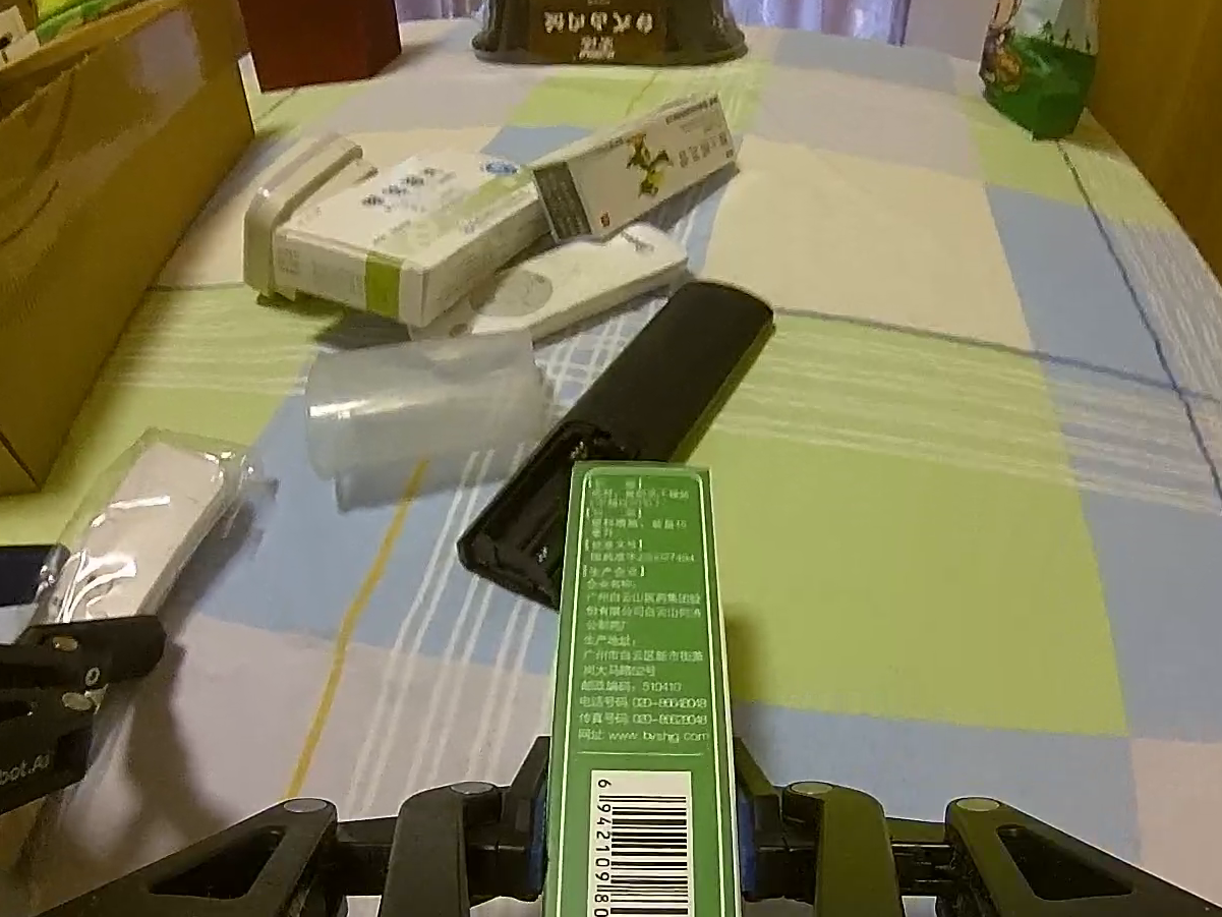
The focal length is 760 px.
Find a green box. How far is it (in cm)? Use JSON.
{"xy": [639, 794], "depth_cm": 10.6}
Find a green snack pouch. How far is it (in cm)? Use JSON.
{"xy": [1040, 32], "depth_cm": 36.5}
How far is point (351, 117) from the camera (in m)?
0.429
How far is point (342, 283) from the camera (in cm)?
24.8
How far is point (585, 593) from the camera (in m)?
0.129
